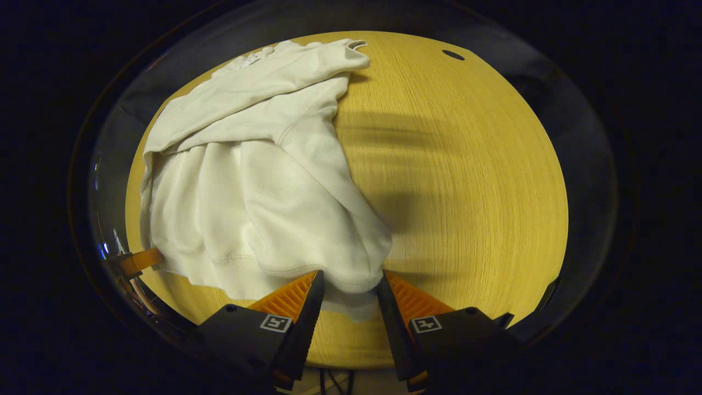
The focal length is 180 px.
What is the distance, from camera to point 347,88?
170 mm

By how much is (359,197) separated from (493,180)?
0.487 ft

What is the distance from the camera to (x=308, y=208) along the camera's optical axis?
0.406 ft

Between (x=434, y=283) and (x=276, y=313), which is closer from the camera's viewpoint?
(x=276, y=313)

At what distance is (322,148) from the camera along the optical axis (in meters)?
0.132

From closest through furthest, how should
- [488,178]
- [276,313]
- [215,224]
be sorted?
[276,313] → [215,224] → [488,178]

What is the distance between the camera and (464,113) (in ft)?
0.529

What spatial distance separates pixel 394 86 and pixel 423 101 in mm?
43

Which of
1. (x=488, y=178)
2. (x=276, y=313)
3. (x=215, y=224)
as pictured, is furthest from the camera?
(x=488, y=178)

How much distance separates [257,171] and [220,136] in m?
0.071

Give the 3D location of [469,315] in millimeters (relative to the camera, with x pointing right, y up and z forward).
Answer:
(59, -65, 55)

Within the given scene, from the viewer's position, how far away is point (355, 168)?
0.148 metres

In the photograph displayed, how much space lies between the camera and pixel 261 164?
0.130m

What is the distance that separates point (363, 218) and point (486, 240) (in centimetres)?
12.6

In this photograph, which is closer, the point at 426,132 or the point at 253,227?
the point at 253,227

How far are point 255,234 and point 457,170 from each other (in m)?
0.194

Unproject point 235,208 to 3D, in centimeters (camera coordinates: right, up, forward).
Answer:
(-10.4, -0.6, 13.1)

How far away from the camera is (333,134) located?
0.465ft

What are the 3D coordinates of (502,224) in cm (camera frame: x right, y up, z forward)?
(15.7, -2.6, 13.2)

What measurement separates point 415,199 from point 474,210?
0.063m

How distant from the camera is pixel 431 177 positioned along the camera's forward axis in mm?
144

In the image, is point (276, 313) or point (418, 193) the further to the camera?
point (418, 193)

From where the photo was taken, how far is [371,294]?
122 millimetres
